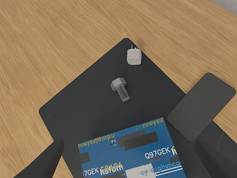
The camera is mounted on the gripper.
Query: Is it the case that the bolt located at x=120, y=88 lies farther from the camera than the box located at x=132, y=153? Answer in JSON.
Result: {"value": true}
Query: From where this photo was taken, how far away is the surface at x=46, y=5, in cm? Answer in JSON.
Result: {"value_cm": 47.9}
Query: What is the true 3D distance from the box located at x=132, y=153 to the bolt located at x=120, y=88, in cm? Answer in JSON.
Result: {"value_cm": 13.6}
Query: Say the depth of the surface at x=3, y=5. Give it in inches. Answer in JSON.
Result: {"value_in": 20.8}
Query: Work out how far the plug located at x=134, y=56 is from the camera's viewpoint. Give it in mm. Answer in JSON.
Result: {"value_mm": 323}
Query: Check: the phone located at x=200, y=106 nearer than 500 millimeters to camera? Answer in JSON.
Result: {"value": true}
